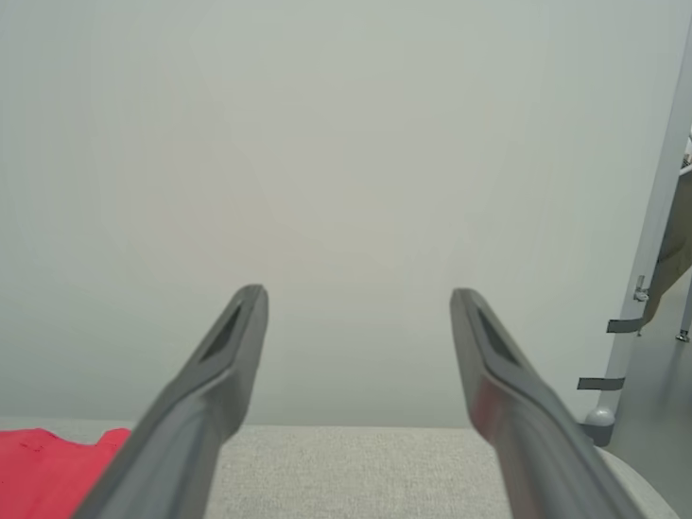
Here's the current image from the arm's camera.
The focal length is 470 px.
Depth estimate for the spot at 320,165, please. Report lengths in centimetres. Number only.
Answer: 55.5
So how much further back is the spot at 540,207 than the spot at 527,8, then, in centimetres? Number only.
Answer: 7.7
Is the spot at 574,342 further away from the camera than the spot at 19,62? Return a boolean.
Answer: true
